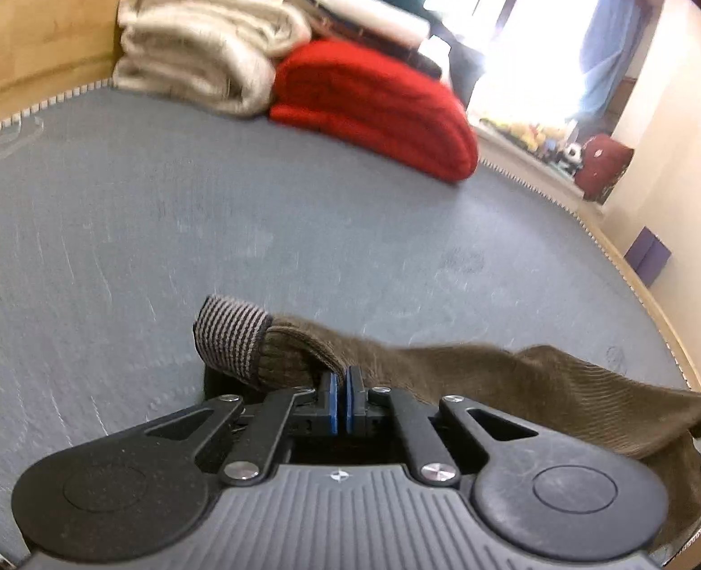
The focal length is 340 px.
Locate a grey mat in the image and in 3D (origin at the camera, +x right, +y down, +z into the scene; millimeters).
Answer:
(262,216), at (-112, -87, 415)

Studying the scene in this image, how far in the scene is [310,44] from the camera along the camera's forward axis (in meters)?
0.71

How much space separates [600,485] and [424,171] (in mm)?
884

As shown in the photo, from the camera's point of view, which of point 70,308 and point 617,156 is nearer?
point 70,308

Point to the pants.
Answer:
(532, 378)

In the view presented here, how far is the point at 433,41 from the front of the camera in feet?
2.60

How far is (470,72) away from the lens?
0.83 m

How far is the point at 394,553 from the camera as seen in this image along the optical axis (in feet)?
0.13

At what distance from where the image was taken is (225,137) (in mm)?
598

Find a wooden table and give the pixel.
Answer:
[46,41]

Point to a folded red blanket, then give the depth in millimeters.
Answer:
(379, 108), 742 millimeters

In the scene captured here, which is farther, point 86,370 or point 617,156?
point 617,156

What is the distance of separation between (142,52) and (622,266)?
1.82 metres

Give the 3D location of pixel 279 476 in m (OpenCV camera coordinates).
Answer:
(-0.014, 0.038, 0.059)

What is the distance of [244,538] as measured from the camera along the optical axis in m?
0.04

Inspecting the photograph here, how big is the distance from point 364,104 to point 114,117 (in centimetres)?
59.6

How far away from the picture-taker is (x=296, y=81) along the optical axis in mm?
716

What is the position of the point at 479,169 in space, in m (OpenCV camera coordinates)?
(0.498, -0.447, 1.185)

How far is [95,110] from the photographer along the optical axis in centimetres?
54.7

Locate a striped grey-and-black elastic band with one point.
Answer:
(231, 338)

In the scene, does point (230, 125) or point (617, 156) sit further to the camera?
point (617, 156)

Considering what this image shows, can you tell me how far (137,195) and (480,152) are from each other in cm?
133.5
